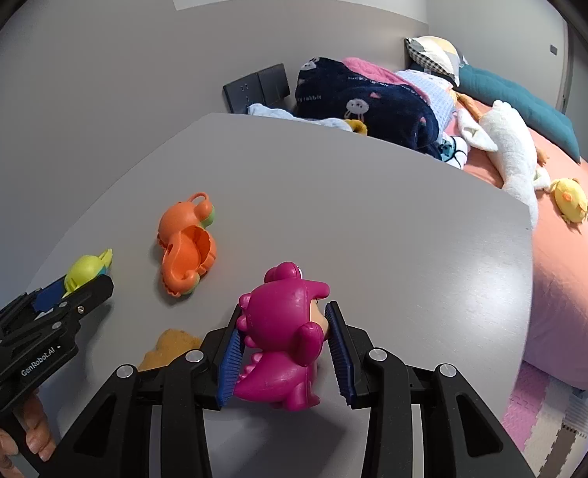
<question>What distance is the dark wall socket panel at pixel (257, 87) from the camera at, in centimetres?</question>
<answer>Maybe 42.2 cm.</answer>
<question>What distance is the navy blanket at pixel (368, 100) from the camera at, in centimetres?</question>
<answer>Maybe 36.8 cm.</answer>
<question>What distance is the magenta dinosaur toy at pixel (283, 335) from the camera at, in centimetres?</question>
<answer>Maybe 9.0 cm.</answer>
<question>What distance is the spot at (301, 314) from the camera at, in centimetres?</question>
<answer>Maybe 9.2 cm.</answer>
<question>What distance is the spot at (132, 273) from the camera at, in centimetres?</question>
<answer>Maybe 17.2 cm.</answer>
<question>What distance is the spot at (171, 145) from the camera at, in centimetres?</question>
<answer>Maybe 32.1 cm.</answer>
